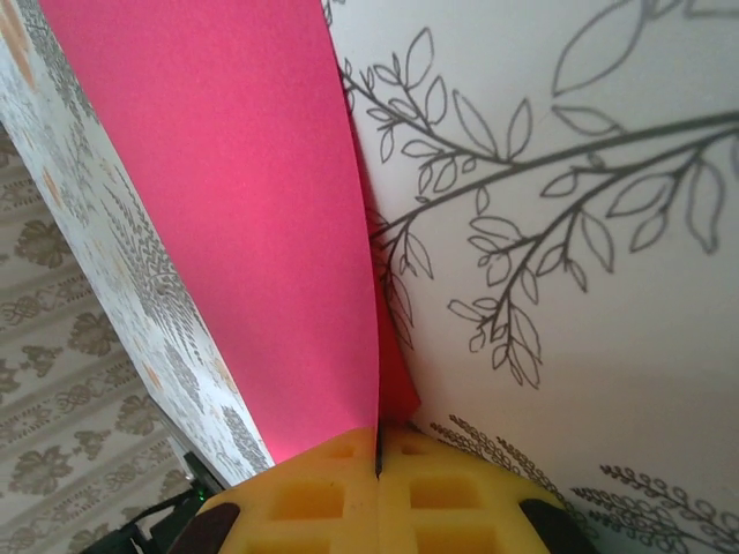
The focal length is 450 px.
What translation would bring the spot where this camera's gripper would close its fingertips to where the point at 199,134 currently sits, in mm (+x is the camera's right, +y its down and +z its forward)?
(-40, -67, 7)

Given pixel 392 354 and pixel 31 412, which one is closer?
pixel 392 354

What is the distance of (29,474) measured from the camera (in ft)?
1.98

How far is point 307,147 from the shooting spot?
0.07 metres

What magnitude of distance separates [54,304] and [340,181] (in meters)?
0.70

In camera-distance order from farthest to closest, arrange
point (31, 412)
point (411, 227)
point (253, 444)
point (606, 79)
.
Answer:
point (31, 412) → point (253, 444) → point (411, 227) → point (606, 79)

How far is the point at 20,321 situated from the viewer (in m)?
0.59

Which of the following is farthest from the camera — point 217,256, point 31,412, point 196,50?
point 31,412

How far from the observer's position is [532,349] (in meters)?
0.06

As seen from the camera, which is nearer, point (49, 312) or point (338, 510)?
point (338, 510)

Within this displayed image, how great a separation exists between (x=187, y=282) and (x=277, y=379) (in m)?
0.06

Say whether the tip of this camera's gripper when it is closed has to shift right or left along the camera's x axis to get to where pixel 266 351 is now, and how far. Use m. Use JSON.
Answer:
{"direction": "left", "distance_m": 0.032}

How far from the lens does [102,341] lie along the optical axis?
25.63 inches

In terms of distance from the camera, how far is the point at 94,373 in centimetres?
64.4

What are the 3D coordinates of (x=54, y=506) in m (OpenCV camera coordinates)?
(-0.442, 0.319, 0.619)

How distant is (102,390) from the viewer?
0.65 metres

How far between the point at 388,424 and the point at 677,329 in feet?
0.19

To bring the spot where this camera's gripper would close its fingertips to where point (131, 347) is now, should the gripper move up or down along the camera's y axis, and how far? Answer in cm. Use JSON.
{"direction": "down", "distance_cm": 4.5}

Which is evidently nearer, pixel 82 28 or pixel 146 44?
pixel 146 44

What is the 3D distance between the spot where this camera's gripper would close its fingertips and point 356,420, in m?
0.01

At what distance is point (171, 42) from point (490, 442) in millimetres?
97

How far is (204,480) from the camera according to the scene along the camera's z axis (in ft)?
1.49

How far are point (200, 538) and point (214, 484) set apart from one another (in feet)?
1.43

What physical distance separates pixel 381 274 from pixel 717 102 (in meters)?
0.05

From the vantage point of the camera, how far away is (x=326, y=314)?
0.09m

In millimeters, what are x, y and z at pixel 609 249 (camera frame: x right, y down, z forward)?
(22, -3, 43)

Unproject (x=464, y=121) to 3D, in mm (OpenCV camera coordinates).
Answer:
(10, -17, 49)
